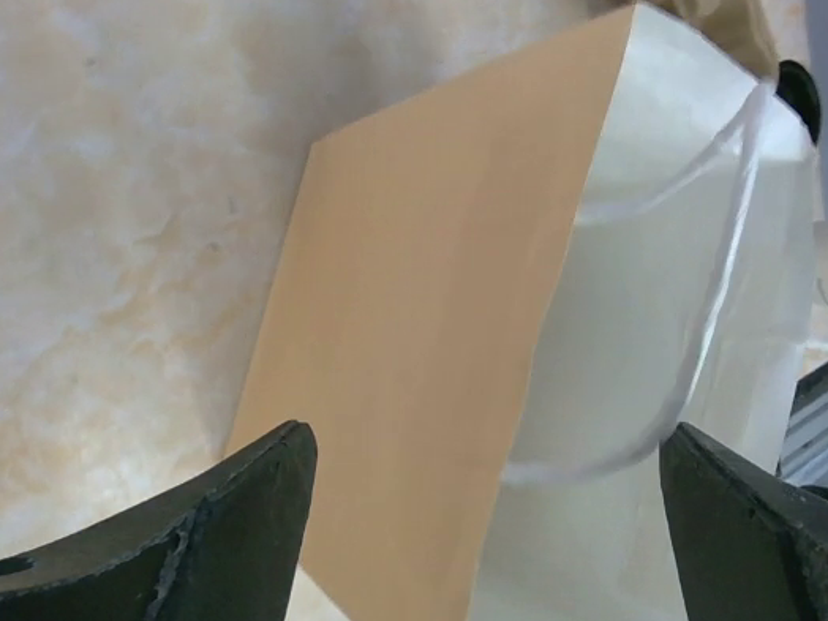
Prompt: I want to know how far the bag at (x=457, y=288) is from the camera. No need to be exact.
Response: The bag at (x=457, y=288) is at a depth of 232 millimetres.

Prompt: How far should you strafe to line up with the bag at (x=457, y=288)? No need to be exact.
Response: Relative to the jaws, the side-to-side position of the bag at (x=457, y=288) is 10 millimetres left.

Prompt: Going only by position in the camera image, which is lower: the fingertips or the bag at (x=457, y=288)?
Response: In the camera image, the fingertips appear lower than the bag at (x=457, y=288).

